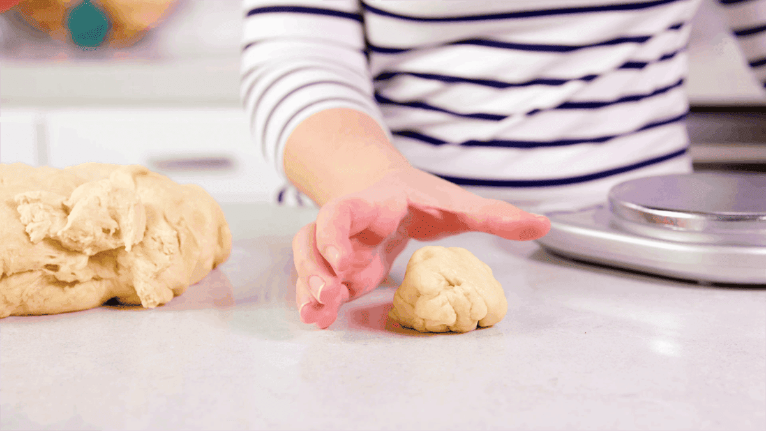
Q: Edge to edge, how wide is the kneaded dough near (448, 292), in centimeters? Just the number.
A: 6.0
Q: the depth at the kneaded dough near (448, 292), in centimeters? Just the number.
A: 48.4
